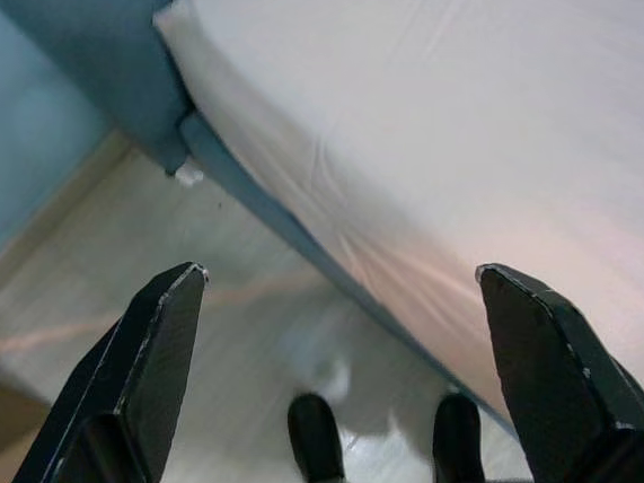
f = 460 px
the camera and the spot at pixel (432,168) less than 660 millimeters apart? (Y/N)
Y
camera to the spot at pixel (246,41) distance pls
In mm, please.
339
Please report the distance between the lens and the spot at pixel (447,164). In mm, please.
296
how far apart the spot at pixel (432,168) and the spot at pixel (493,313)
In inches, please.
8.1
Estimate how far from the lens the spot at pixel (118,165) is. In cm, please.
84.4
